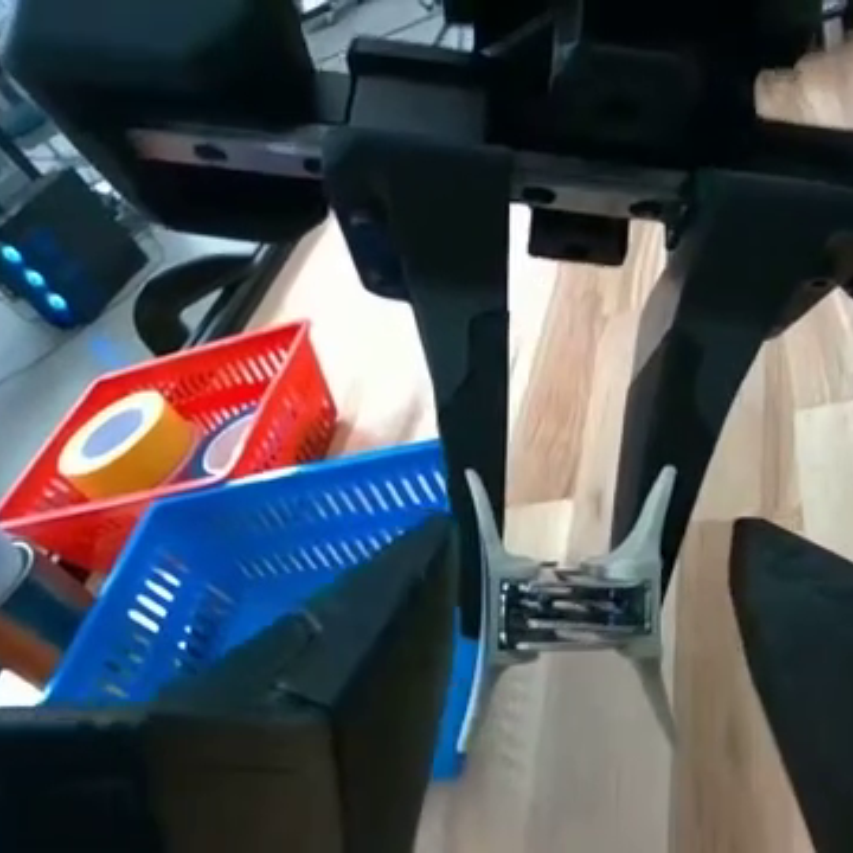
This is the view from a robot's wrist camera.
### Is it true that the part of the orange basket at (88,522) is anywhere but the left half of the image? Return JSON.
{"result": "no"}

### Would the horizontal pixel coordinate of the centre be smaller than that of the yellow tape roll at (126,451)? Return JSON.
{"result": "no"}

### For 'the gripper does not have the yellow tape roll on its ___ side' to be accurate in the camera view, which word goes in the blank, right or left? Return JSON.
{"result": "right"}

